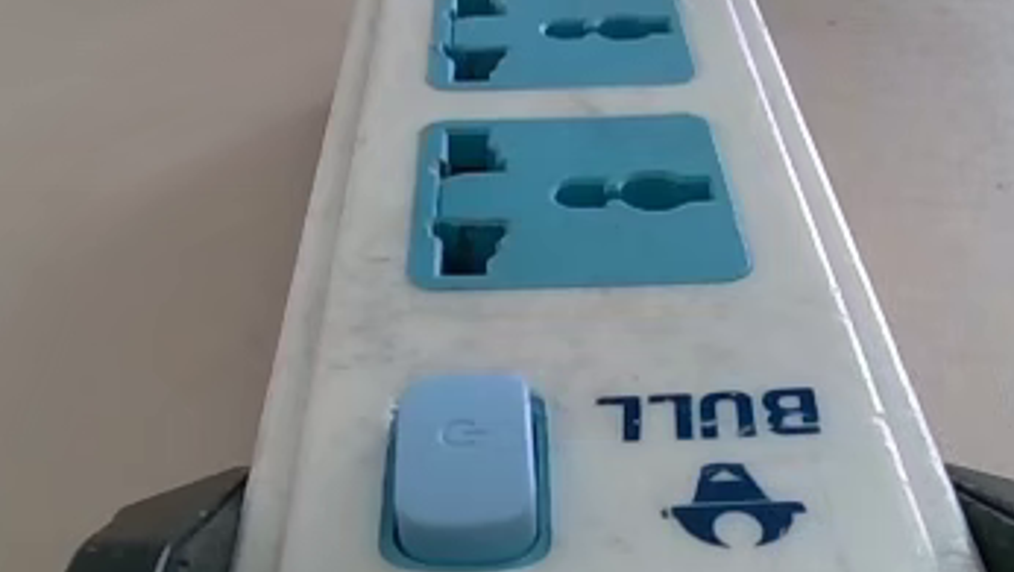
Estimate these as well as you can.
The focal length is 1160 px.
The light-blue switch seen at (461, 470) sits 8.6cm from the camera.
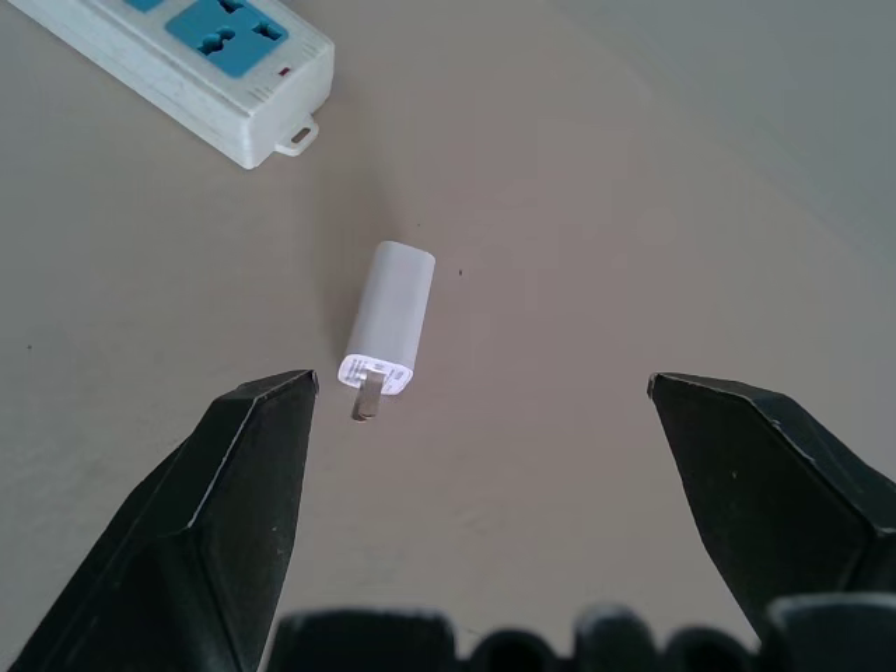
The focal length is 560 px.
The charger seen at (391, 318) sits 19.5cm from the camera.
